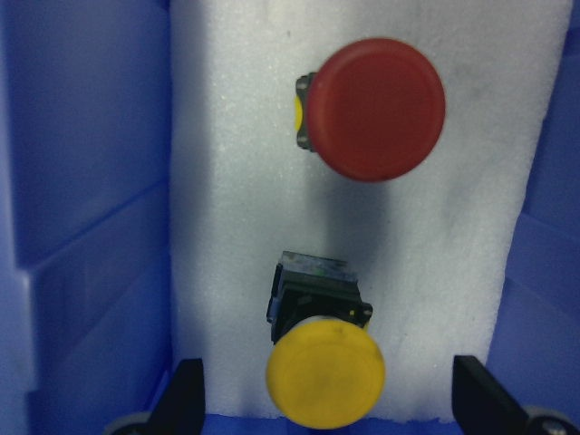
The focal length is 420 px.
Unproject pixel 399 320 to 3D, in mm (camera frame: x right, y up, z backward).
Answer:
(54, -52, -214)

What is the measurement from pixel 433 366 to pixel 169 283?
0.144m

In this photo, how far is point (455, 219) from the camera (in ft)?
0.665

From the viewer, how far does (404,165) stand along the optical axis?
11.6 cm

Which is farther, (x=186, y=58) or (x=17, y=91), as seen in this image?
(x=186, y=58)

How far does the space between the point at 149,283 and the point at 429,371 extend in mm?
150

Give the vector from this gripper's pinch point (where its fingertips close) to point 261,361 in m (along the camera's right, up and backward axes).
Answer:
(-0.028, -0.015, -0.055)

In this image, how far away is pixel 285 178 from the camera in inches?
7.62

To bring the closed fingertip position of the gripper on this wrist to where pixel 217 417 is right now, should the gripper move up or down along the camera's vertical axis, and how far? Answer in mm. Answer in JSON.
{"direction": "down", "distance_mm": 48}

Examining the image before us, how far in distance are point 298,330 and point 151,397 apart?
111 mm

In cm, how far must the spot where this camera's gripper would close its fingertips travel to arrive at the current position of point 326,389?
2.9

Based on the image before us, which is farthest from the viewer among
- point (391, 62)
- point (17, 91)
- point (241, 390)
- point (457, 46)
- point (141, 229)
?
point (241, 390)

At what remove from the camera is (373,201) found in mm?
198

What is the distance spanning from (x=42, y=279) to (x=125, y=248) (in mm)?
51

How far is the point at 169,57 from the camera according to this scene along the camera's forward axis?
0.589 feet

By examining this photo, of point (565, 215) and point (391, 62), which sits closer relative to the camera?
point (391, 62)

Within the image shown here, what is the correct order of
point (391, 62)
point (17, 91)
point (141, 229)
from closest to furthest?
point (17, 91) < point (391, 62) < point (141, 229)

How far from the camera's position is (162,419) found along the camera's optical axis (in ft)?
0.365

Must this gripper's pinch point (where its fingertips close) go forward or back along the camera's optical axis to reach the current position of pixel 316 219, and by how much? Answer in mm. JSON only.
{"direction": "forward", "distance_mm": 39}

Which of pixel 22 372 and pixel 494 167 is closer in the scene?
pixel 22 372

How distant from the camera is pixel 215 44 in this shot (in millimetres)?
179

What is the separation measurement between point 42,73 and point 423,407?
0.229 m

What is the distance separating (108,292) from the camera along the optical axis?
0.137 metres

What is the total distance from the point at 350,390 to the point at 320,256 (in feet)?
0.263

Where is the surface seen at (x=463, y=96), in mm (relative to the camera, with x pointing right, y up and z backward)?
(77, 55, -188)

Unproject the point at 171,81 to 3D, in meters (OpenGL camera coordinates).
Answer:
(-0.052, 0.060, -0.182)

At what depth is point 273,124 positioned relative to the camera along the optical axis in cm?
18.8
